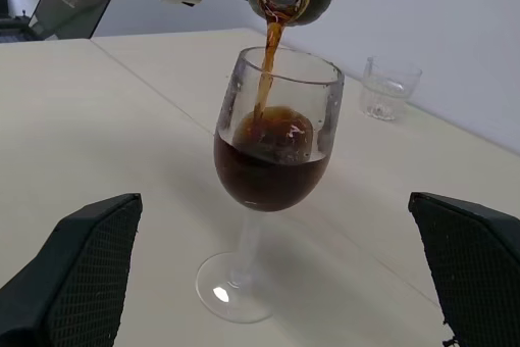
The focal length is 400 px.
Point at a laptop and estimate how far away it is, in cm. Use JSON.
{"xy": [71, 6], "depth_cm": 93.1}
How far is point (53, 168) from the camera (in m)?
0.393
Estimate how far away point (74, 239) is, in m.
0.071
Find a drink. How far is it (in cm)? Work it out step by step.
Location: (268, 166)
Opposite edges: (223, 184), (312, 138)
Span in pixels = √((312 − 223)² + (184 − 138)²) = 100 px
Actual span ≈ 6.0 cm
Distance from the camera = focal length × actual span / span in pixels = 400 × 6.0 / 100 = 24.0 cm
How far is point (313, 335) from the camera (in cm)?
28.4
